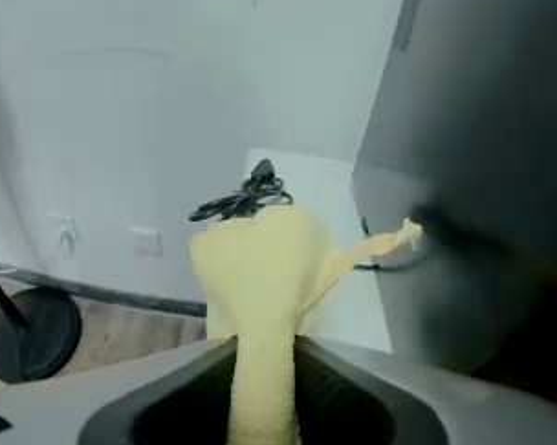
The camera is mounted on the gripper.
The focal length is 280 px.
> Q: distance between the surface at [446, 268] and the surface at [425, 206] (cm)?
5.9
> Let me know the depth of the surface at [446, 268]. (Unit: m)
0.178
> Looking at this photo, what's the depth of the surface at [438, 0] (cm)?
19.2
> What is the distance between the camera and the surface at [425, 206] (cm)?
21.4
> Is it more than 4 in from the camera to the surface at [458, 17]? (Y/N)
Y
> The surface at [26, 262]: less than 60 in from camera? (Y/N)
Y
